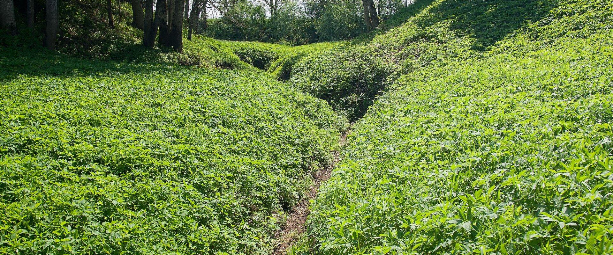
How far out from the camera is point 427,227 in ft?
9.50

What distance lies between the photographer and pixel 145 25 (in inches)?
612

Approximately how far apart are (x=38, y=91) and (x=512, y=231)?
856 cm

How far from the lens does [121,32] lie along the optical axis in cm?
1619

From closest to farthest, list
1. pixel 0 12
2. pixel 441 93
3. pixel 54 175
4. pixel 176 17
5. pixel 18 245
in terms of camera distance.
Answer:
1. pixel 18 245
2. pixel 54 175
3. pixel 441 93
4. pixel 0 12
5. pixel 176 17

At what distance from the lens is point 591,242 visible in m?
2.18

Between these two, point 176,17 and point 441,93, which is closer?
point 441,93

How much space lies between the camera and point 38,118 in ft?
17.3

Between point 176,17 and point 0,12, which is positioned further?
point 176,17

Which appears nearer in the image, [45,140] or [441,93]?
[45,140]

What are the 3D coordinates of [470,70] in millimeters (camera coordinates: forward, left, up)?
(8695, -4377, 1521)

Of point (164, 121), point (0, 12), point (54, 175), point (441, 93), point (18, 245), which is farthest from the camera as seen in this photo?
point (0, 12)

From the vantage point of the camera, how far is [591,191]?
250 centimetres

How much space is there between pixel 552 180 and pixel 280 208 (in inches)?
138

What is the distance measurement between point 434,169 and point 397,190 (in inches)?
22.6

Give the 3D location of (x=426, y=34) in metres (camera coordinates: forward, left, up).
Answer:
(15.00, -5.54, 4.29)

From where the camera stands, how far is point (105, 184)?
381cm

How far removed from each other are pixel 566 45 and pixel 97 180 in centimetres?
1058

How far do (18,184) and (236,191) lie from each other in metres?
2.42

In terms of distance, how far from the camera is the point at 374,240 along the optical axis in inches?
134

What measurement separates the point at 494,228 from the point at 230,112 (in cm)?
564

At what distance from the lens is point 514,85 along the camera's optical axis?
6.21 metres

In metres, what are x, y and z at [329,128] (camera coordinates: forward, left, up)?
(9.65, -0.70, -0.02)
